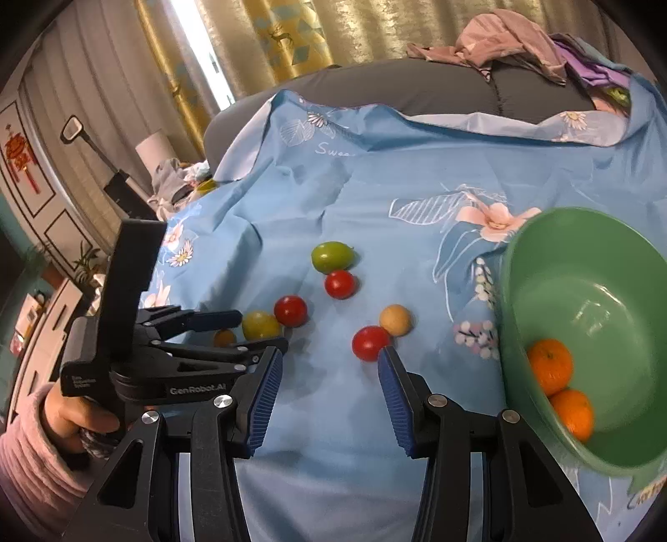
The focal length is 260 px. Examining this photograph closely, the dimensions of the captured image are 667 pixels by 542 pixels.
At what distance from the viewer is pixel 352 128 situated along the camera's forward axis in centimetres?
43.8

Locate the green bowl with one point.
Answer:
[584,259]

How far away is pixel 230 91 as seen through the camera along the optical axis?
0.753 m

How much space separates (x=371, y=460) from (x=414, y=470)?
1.14 inches

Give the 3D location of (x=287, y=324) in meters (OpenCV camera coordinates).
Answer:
(-0.041, 0.036, 0.233)

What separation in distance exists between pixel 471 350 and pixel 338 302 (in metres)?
0.132

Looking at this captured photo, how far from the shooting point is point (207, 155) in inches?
24.22

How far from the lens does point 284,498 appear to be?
11.9cm

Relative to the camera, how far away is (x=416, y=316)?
0.209 m

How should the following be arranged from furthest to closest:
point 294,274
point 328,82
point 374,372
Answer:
point 328,82 > point 294,274 > point 374,372

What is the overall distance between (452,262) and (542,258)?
85 mm

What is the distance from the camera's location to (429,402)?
2.92 inches

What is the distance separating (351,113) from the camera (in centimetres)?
42.1

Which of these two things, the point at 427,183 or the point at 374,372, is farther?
the point at 427,183

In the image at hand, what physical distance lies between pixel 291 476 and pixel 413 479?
7.2 centimetres

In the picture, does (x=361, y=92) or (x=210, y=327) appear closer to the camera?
(x=210, y=327)

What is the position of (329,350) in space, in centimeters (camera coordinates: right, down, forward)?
(-0.2, 5.5, 21.4)

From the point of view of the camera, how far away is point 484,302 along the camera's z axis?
16.3 centimetres
